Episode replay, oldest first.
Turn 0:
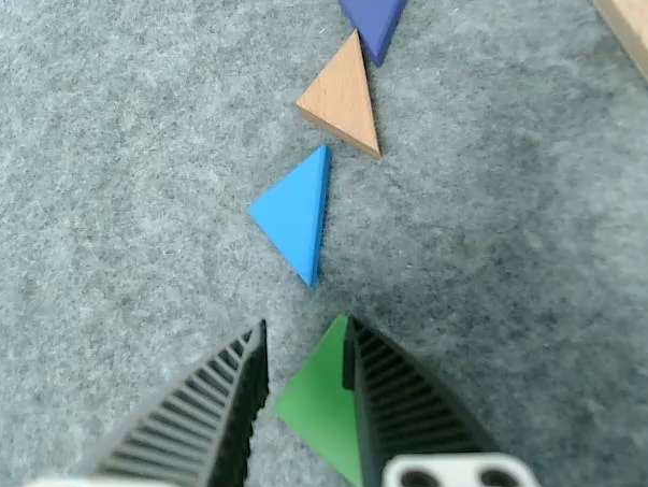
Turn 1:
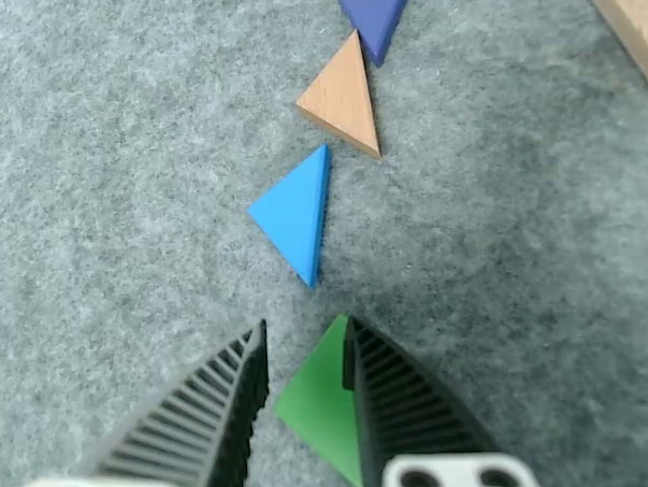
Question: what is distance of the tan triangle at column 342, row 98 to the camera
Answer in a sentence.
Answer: Relative to the camera, the tan triangle at column 342, row 98 sits at a depth of 163 mm.

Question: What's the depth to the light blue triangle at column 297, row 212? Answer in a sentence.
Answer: The light blue triangle at column 297, row 212 has a depth from the camera of 161 mm.

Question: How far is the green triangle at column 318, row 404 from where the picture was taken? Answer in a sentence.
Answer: From the viewpoint of this photo, the green triangle at column 318, row 404 is 139 mm away.

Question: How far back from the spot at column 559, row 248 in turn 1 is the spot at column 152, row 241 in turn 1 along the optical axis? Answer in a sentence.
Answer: The extra depth of the spot at column 152, row 241 in turn 1 over the spot at column 559, row 248 in turn 1 is 44 mm.

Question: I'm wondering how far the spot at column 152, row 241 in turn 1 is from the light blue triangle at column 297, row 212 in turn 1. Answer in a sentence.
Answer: Measured point to point, the light blue triangle at column 297, row 212 in turn 1 and the spot at column 152, row 241 in turn 1 are 61 mm apart.

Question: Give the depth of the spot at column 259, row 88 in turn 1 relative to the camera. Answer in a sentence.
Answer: Judging by eye, the spot at column 259, row 88 in turn 1 is 185 mm from the camera.

